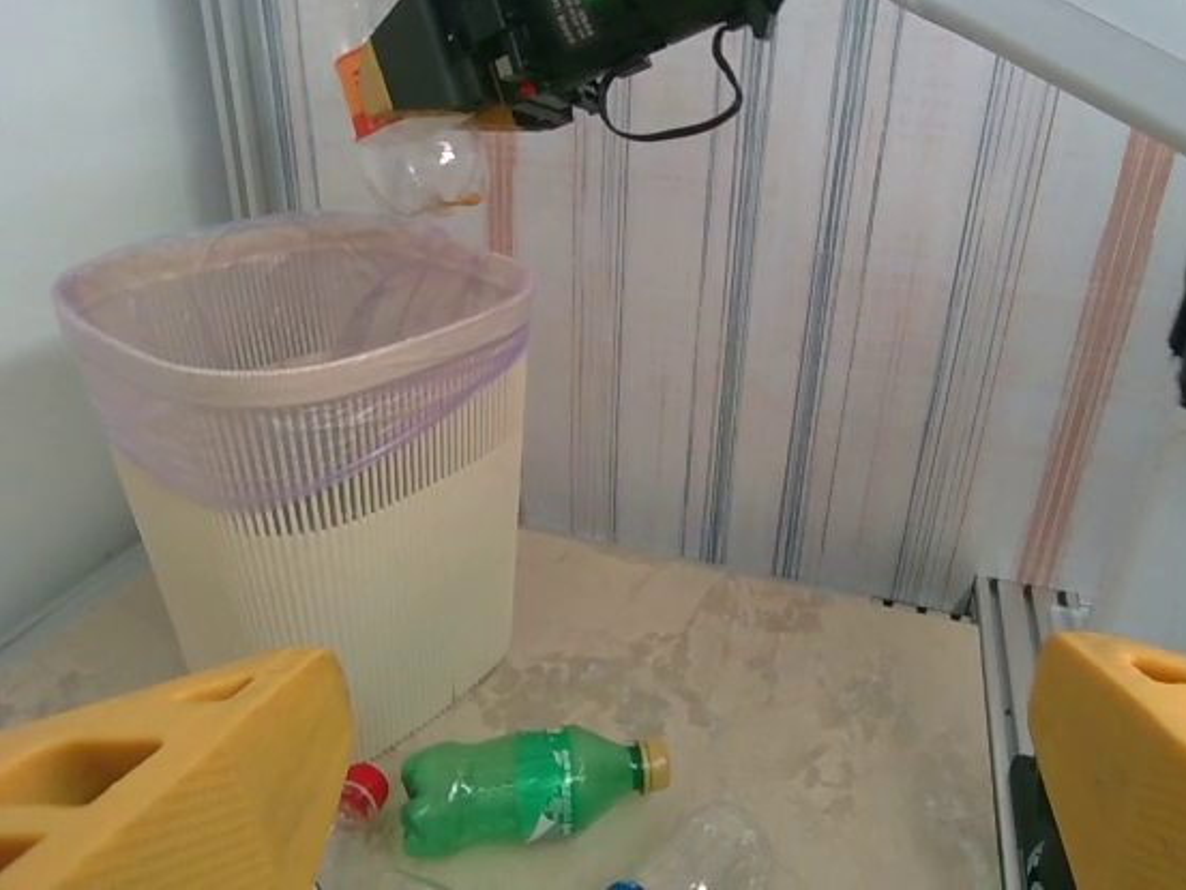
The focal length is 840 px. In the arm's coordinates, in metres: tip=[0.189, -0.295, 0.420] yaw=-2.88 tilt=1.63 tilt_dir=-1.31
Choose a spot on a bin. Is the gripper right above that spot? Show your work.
Bin: pixel (320, 505)
Spot straight below the gripper: below the image
Offset right in the image ~ -0.186 m
Offset up in the image ~ 0.315 m
Image right, in the arm's axes = (cos(yaw), sin(yaw)) = (cos(-2.88), sin(-2.88)) = (-0.966, -0.259)
Image up, in the arm's axes = (-sin(yaw), cos(yaw)) = (0.259, -0.966)
Move = offset right * image right + offset up * image up = -0.186 * (-0.966, -0.259) + 0.315 * (0.259, -0.966) = (0.261, -0.256) m
Target = tip + move = (0.189, -0.295) + (0.261, -0.256) = (0.450, -0.551) m
Distance to move = sqrt(0.261**2 + (-0.256)**2) = 0.366 m
Lined up (within 0.02 m)? 0.366 >= 0.02, so no
